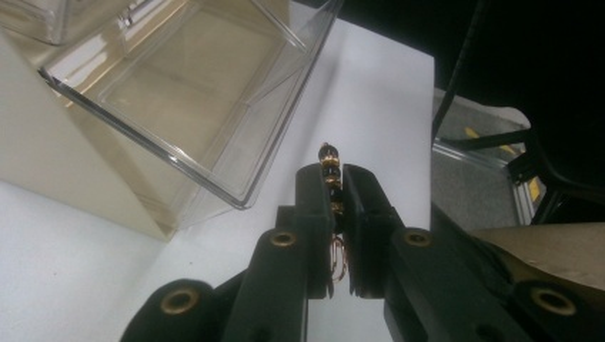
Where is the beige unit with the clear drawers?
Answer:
On the white table
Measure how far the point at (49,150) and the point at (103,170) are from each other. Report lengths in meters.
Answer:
Around 0.026 meters.
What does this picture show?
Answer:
A black gripper holds a small dark and gold beaded item over a white table, beside a beige unit with clear plastic drawers.
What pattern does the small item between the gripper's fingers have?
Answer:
It has alternating dark and gold bands.
